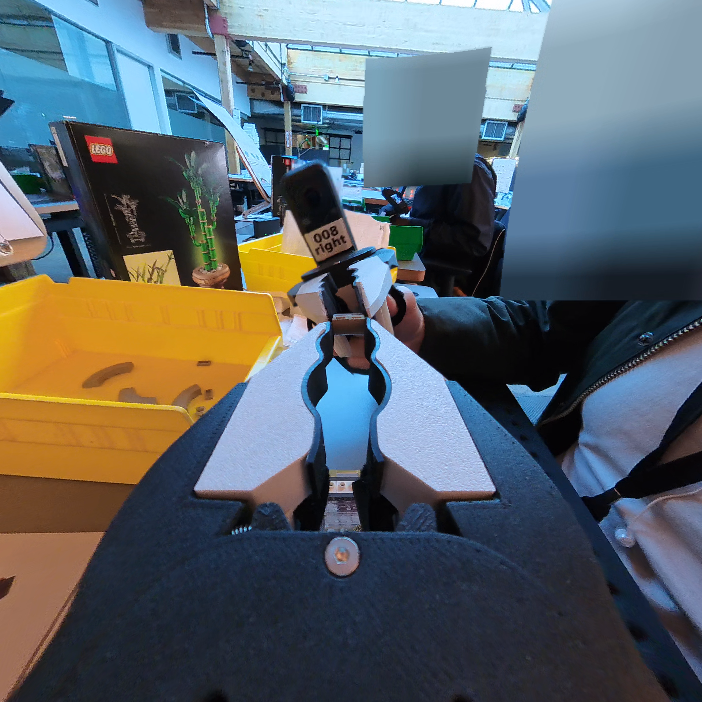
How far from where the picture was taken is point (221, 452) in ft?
0.239

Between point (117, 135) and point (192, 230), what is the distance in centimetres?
12.9

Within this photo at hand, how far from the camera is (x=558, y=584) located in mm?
50

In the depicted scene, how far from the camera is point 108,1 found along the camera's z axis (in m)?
4.098

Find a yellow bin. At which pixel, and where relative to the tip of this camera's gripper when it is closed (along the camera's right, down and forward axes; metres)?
(159, 304), offset (-0.240, -0.045, 0.217)

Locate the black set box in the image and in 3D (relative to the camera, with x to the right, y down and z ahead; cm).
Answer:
[152,212], at (-27.2, -18.9, 40.3)

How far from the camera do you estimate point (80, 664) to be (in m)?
0.040

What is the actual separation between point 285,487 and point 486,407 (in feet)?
1.050

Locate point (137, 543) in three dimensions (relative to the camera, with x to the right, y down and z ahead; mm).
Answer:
(-40, 36, 56)

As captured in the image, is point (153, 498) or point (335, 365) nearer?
point (153, 498)

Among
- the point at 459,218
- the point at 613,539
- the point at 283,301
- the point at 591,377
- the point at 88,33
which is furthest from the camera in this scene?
the point at 88,33

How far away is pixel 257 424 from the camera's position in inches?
3.16

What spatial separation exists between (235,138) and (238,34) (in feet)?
17.646

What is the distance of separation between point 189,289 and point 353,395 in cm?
24.1

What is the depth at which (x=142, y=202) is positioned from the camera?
39.1 cm

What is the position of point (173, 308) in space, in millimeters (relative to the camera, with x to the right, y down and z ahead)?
(-225, -53, 373)

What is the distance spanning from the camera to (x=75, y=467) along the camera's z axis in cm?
23.1

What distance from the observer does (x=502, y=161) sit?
3.520 meters

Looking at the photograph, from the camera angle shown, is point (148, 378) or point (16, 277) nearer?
point (148, 378)
